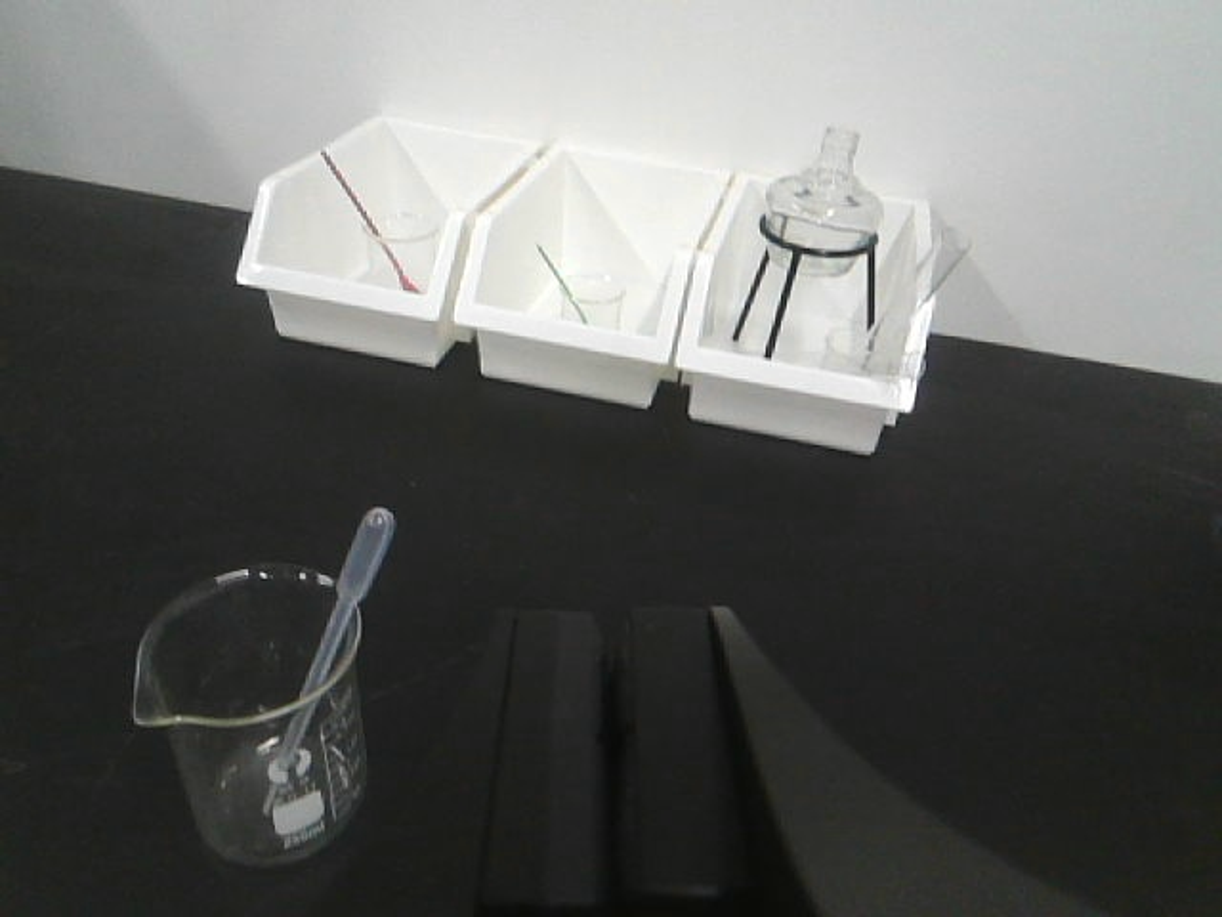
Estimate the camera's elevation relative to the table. The camera is at 0.353 metres.
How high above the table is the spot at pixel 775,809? It's 0.287 metres up.
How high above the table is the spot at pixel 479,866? Its height is 0.285 metres.
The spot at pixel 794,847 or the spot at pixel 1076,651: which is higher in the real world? It's the spot at pixel 794,847.
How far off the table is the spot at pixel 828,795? It's 0.286 metres up.
